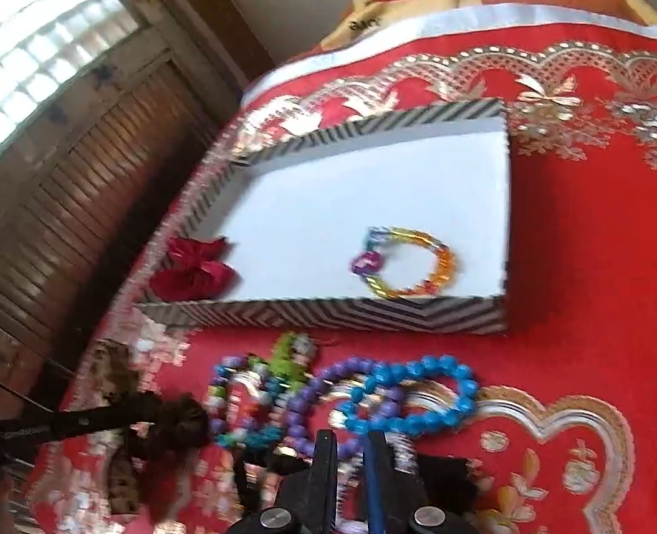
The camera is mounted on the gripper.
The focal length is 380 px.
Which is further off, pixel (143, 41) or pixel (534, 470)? pixel (143, 41)
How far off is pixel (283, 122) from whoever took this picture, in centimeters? 54.1
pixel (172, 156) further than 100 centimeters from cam Nope.
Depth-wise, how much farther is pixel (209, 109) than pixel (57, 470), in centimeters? 49.0
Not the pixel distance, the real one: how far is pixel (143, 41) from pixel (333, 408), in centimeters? 81.5
